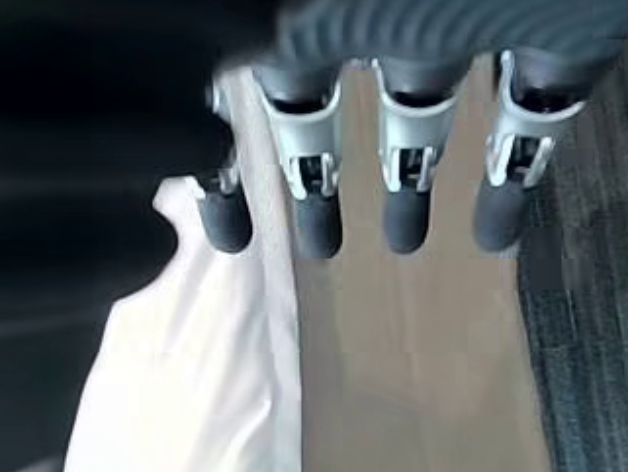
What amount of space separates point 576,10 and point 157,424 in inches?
13.34

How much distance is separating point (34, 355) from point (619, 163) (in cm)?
81.7

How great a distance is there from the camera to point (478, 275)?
0.51 m

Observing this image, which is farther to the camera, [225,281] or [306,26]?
[225,281]

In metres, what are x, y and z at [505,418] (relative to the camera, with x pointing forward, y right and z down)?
(0.473, 0.154, 0.144)

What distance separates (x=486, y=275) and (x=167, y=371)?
278mm

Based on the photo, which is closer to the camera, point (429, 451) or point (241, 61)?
point (241, 61)

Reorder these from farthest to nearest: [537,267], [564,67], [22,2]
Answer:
[537,267]
[564,67]
[22,2]

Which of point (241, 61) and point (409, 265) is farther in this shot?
point (409, 265)

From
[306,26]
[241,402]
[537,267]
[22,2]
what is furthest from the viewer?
[537,267]

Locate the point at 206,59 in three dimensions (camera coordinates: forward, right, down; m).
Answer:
(0.063, -0.010, -0.016)

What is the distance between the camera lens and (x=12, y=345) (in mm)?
60

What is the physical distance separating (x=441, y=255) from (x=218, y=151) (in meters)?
0.44

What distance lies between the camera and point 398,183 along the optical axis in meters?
0.17

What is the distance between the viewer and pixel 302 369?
1.242 feet

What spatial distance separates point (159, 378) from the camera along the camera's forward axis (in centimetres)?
36.9

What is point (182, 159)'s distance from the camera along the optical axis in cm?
6.7

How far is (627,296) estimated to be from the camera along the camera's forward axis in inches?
28.67

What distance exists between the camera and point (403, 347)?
0.45 meters

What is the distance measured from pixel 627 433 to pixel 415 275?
410 millimetres

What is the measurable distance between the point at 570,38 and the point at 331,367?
13.31 inches

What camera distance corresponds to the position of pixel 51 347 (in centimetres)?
6.4

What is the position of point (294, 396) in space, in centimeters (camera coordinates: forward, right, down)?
(36.0, -1.1, 9.6)
